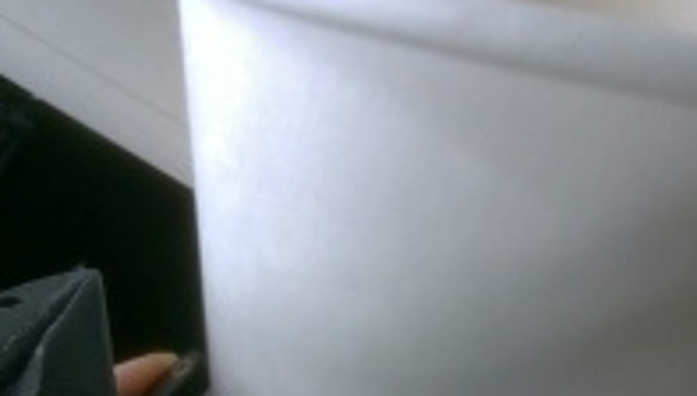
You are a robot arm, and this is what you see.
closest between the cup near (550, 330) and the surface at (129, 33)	the cup near (550, 330)
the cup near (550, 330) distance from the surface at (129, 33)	6.6 inches
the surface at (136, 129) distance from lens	8.3 inches
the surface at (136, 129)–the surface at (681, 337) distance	7.2 inches
